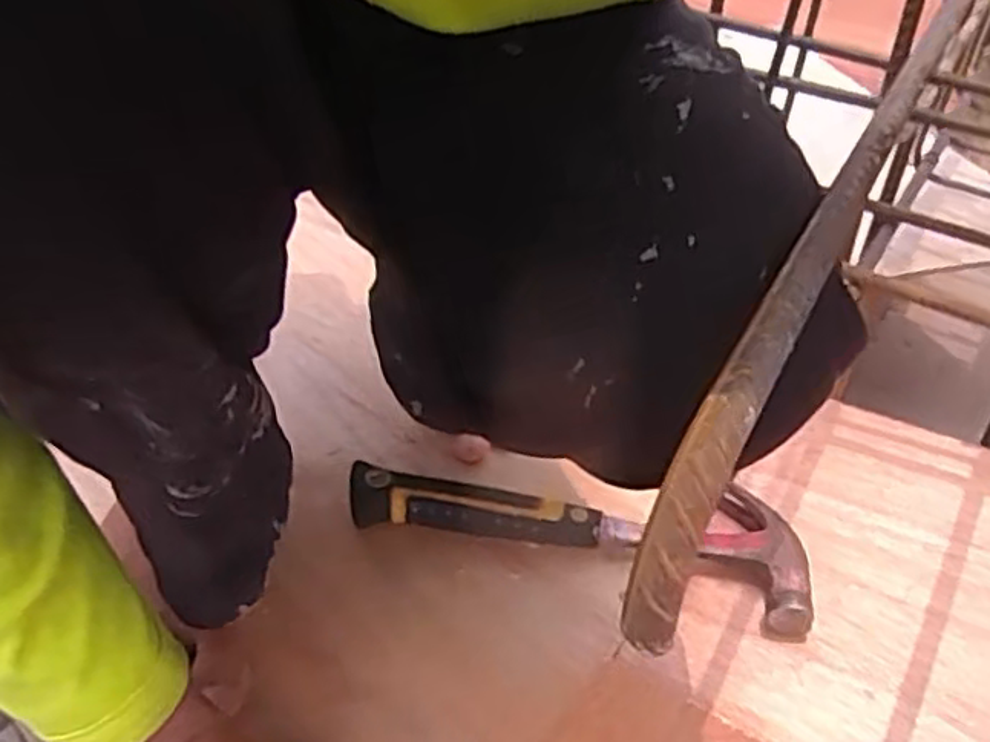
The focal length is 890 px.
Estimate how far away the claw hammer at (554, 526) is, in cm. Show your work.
Edges: (351, 464), (811, 585)
True size parallel to the image plane: about 29.3 cm
Apparent size = sqrt((811 - 351)^2 + (585 - 464)^2) = 476 px
Distance from the camera = focal length * true size / apparent size = 890 * 29.3 / 476 = 54.8 cm
